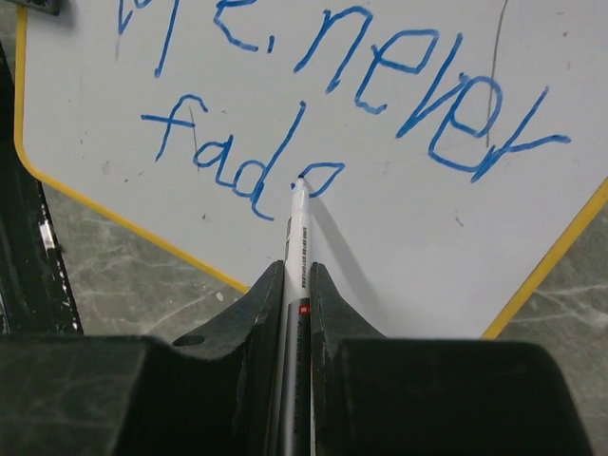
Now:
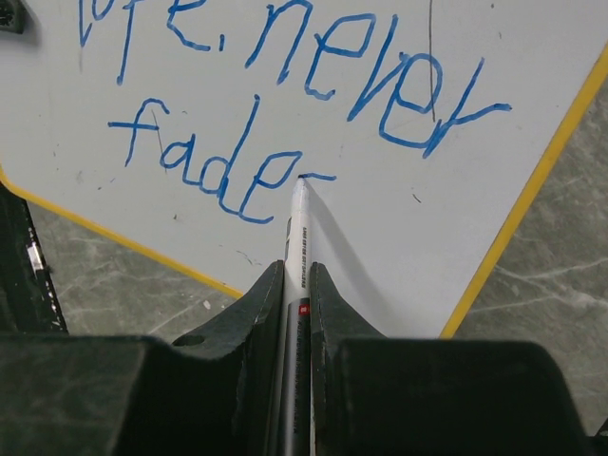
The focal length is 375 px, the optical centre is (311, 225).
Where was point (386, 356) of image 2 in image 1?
on the gripper
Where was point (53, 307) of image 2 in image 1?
[64, 287]
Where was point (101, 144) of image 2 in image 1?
[132, 136]
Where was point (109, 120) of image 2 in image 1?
[143, 112]
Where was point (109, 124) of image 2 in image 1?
[142, 117]
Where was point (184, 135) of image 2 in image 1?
[222, 135]
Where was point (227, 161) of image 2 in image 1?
[264, 165]
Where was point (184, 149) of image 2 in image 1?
[220, 149]
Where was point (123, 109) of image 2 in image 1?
[158, 103]
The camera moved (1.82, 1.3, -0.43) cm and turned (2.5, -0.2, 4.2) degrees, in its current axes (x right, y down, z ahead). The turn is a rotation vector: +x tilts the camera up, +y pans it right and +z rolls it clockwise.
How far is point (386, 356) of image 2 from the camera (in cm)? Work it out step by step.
Same point in image 1: it moves with the camera, so can't triangulate
Depth by eye ≈ 3.3 cm
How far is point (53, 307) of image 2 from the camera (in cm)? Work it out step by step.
Same point in image 1: (64, 287)
Lens distortion: small
With the camera's turn undone = (64, 287) rotated by (-2.5, 0.2, -4.2) degrees = (69, 322)
Shift in x = 69 - 53 = 16 px
Pixels from centre = 69 - 311 = -242 px
Depth = (focal length * move right - pixels from centre * move ahead) / shift = (375 * 1.82 - (-242) * (-0.43)) / 16 = (682.5 - 104.06) / 16 = 578.44 / 16 = 36.2 cm
